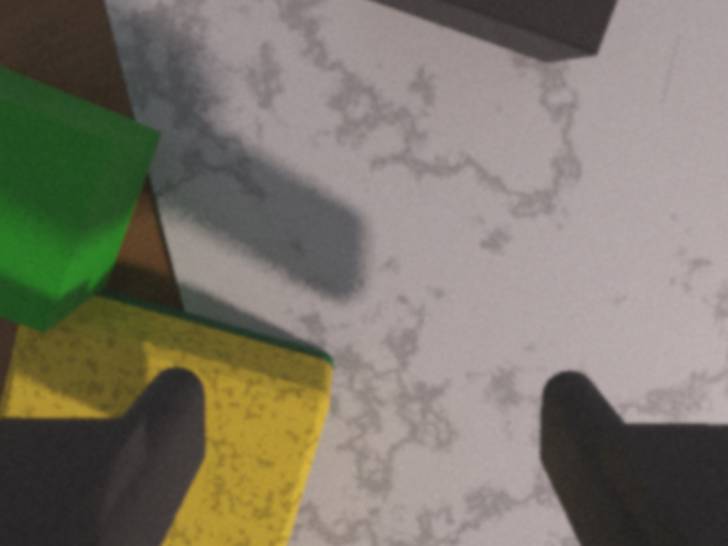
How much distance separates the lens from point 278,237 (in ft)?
0.66

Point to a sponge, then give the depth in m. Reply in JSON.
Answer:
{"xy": [238, 471], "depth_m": 0.182}

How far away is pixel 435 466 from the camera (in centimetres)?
21.5

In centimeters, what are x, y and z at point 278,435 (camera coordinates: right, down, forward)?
(-1.8, 3.4, 18.1)

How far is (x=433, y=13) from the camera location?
171 millimetres

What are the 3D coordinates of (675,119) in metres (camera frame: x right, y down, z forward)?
(0.072, -0.036, 0.196)

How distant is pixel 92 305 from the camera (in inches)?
7.49

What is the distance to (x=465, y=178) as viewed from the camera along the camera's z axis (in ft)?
0.65

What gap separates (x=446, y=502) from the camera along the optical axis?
0.22m

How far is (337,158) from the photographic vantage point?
0.651ft

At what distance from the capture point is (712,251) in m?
0.20

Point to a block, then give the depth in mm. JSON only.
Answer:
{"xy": [0, 190], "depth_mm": 160}
